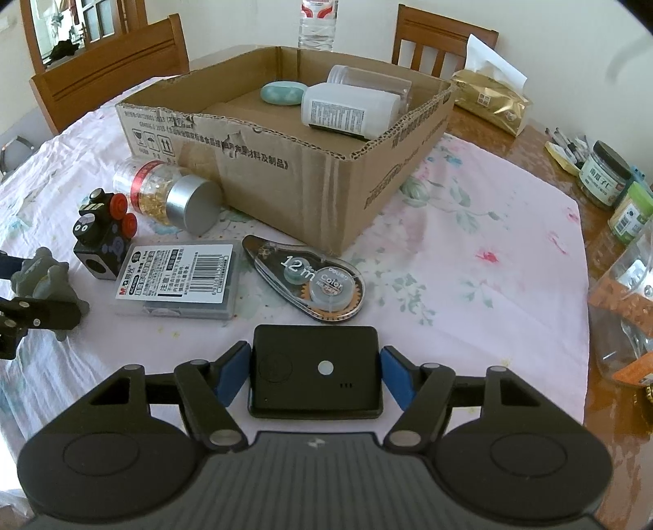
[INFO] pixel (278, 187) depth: 17 cm
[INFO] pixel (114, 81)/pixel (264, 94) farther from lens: pixel (114, 81)
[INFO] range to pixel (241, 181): 19 cm
